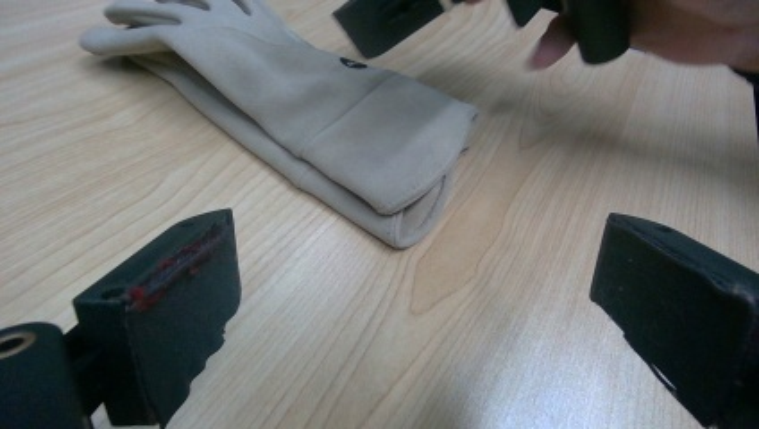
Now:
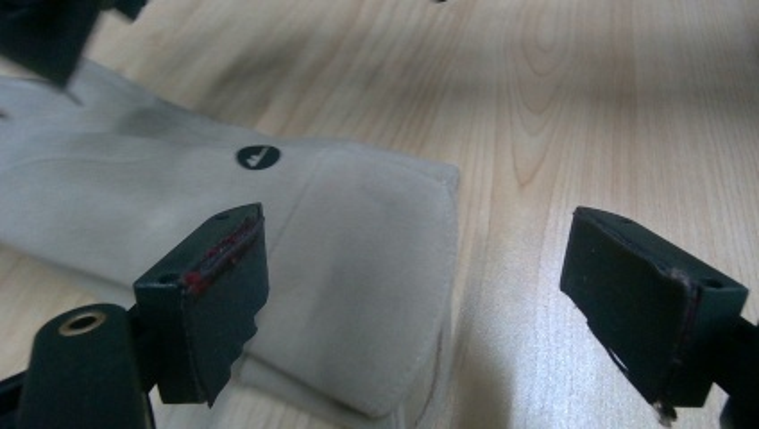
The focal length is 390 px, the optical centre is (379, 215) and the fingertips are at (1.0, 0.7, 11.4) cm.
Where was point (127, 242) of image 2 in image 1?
[260, 84]
